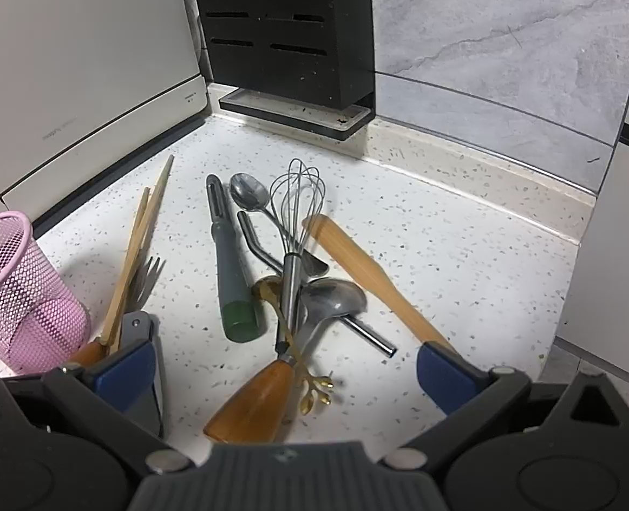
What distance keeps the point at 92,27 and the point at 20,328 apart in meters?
0.294

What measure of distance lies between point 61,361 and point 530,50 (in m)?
0.402

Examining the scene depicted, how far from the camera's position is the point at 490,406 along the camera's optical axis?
0.074m

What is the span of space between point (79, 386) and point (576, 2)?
323 millimetres

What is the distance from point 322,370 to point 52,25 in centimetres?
37.8

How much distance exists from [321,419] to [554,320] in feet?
0.567

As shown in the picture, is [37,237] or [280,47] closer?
[280,47]

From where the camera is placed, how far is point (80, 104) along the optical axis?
0.341 meters

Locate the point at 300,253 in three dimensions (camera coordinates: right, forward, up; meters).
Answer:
(-0.010, 0.285, 0.001)

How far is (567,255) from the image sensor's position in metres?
0.285

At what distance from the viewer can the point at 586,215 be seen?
10.77 inches

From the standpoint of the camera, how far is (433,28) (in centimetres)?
27.4

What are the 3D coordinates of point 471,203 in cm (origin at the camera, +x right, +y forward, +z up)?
(13.8, 33.6, 4.4)

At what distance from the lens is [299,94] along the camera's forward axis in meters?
0.334

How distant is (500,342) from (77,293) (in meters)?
0.325

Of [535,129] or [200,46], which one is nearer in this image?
[535,129]

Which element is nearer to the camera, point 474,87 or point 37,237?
point 474,87

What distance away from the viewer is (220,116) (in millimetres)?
490

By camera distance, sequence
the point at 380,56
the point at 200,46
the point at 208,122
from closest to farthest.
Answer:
the point at 380,56
the point at 200,46
the point at 208,122

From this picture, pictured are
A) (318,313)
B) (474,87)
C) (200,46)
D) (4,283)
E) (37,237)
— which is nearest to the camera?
(4,283)

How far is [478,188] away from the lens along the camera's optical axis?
330mm

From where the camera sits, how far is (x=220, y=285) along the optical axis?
0.277 m

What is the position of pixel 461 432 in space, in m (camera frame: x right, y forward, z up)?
(0.027, 0.066, -0.032)
